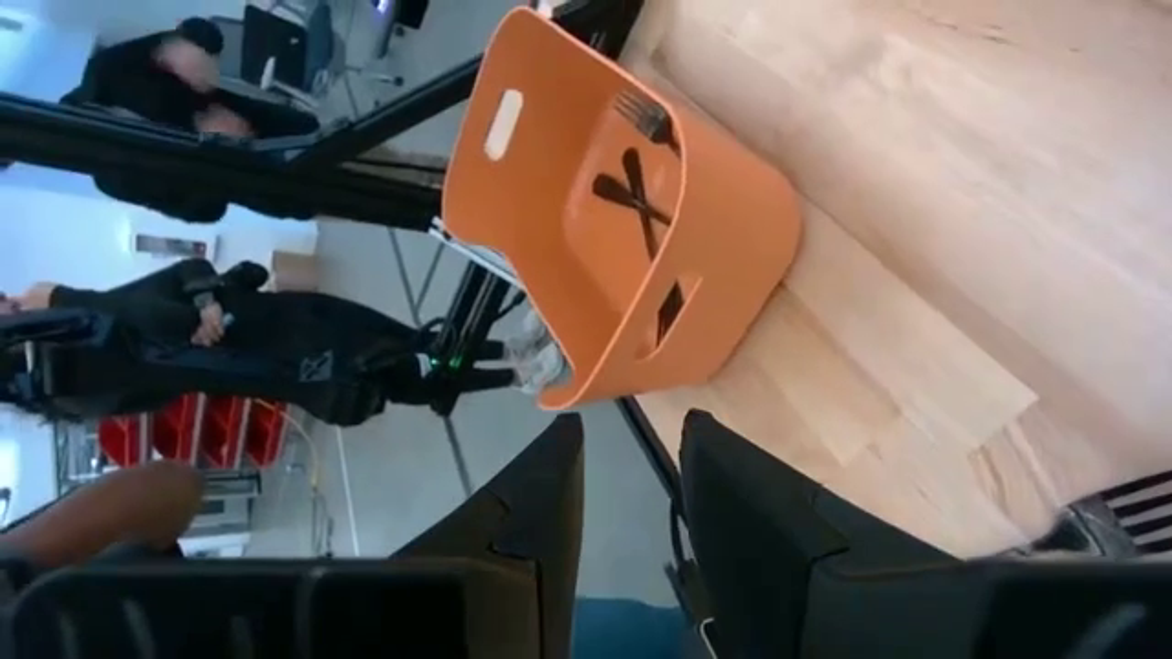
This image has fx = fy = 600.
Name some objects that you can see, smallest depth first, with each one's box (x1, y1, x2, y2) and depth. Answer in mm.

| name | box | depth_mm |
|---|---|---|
| orange plastic basket | [443, 7, 800, 410] | 462 |
| black fork | [613, 92, 681, 156] | 467 |
| black utensil | [623, 148, 685, 342] | 486 |
| black utensil | [593, 174, 670, 225] | 509 |
| office chair | [212, 2, 403, 115] | 3777 |
| red storage bin | [200, 397, 253, 469] | 4894 |
| red storage bin | [245, 399, 288, 467] | 5019 |

